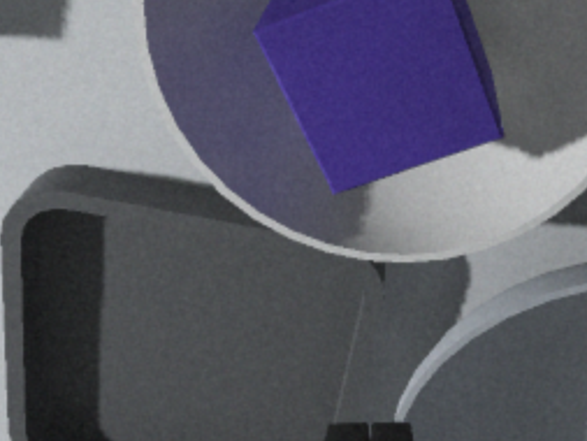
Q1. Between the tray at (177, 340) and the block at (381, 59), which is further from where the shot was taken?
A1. the tray

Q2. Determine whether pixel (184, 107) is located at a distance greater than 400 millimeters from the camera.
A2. no

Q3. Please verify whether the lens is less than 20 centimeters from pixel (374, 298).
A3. no

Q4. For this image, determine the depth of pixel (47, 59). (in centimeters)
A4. 30.3 centimeters

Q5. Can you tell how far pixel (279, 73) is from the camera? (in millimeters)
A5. 229 millimeters

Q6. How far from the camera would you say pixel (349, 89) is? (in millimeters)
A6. 229 millimeters

